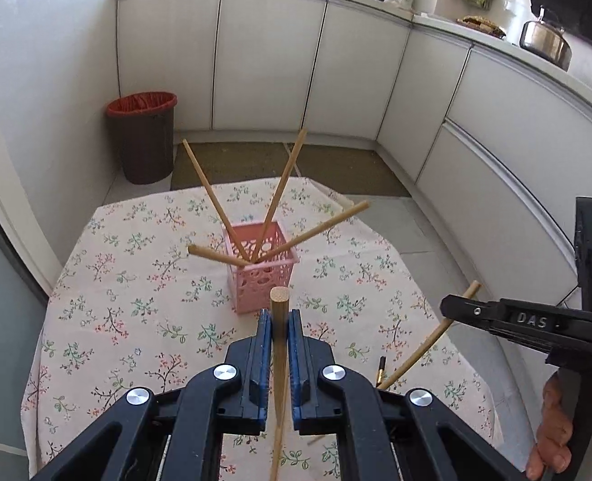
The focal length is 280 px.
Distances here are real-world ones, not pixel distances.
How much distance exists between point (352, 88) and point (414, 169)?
1.495 feet

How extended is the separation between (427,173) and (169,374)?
1100mm

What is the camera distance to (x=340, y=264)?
471mm

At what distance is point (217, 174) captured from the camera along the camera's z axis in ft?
3.390

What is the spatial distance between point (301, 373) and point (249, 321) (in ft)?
0.996

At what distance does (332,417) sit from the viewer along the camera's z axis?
6.4 centimetres

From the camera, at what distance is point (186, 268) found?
1.335 ft

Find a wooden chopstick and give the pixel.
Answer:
(277, 407)

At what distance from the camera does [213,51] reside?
87.2cm

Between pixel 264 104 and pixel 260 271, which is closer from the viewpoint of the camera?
pixel 260 271

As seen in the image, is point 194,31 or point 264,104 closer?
point 194,31

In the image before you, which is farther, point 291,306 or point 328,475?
point 291,306

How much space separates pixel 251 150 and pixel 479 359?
119.8 cm

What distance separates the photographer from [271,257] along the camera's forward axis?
0.346m

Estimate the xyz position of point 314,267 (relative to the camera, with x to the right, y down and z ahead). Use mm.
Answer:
(30, 45, 455)

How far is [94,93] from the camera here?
0.647 metres

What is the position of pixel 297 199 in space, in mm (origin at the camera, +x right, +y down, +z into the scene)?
(3, -82, 560)

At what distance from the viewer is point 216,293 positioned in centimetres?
38.8
